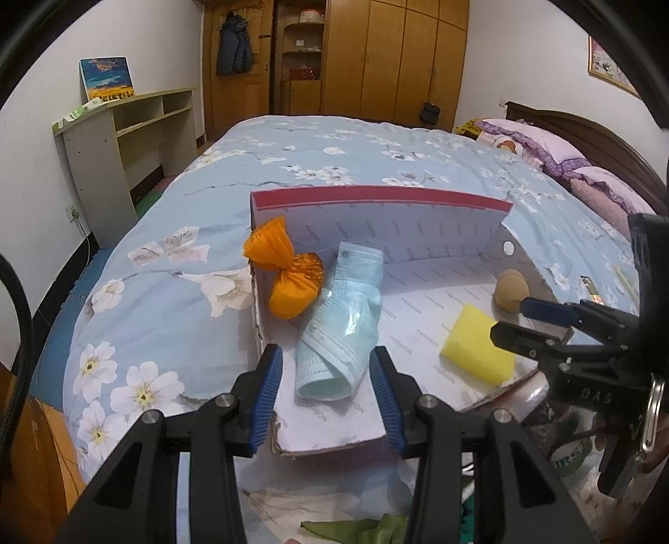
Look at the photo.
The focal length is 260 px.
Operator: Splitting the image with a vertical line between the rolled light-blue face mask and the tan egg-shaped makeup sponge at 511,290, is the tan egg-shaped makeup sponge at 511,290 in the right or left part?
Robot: Right.
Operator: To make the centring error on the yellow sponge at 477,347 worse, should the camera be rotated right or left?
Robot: Left.
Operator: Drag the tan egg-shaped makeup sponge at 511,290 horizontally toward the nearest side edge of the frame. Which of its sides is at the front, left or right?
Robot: Right.
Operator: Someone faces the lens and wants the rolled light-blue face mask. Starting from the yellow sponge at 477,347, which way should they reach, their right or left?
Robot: Right.
